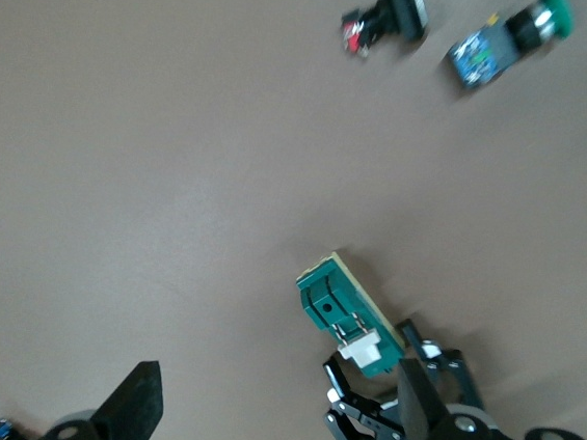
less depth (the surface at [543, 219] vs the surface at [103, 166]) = surface at [543, 219]
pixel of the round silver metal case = not in this picture
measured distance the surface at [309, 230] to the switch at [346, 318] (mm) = 89
